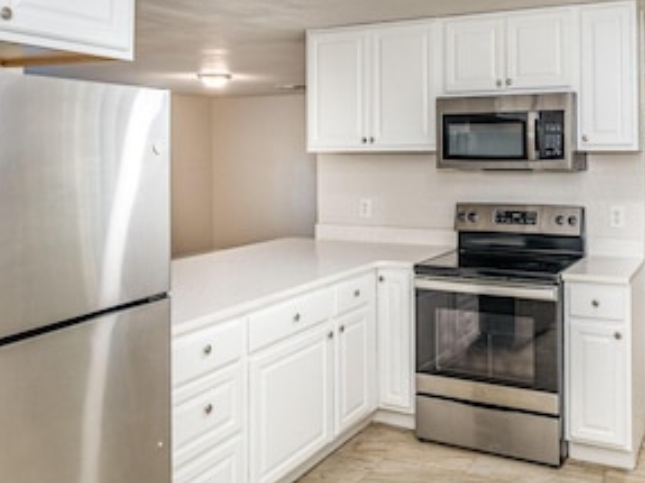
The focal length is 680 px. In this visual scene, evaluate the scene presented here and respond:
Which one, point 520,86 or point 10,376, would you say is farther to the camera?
point 520,86

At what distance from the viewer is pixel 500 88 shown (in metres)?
3.41

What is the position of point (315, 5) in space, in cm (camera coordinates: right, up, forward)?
(-3, 118, 334)

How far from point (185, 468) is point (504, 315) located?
5.02 ft

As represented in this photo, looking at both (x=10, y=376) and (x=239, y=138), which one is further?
(x=239, y=138)

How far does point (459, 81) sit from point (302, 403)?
70.7 inches

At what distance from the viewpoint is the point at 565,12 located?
10.5 ft

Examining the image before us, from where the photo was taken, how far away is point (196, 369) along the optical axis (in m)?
2.48

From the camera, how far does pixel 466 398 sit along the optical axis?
3.33 m

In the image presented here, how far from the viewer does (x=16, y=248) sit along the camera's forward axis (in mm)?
1547

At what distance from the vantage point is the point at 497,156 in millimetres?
3376

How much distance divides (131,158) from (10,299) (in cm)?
44

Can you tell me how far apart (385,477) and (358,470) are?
147 millimetres

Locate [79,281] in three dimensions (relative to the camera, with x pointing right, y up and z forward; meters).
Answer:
(-0.54, -0.08, 1.70)

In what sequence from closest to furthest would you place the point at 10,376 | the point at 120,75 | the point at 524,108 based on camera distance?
the point at 10,376 < the point at 524,108 < the point at 120,75

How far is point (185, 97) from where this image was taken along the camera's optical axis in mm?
8630

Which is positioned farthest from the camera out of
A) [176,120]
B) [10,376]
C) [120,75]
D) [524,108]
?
[176,120]

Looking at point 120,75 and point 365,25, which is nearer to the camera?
point 365,25

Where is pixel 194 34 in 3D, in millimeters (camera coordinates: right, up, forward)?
(-766, 1284, 4259)

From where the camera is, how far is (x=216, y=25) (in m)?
3.95

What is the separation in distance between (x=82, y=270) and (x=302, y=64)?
4196mm

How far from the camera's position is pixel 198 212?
8994mm

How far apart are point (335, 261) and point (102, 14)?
1808mm
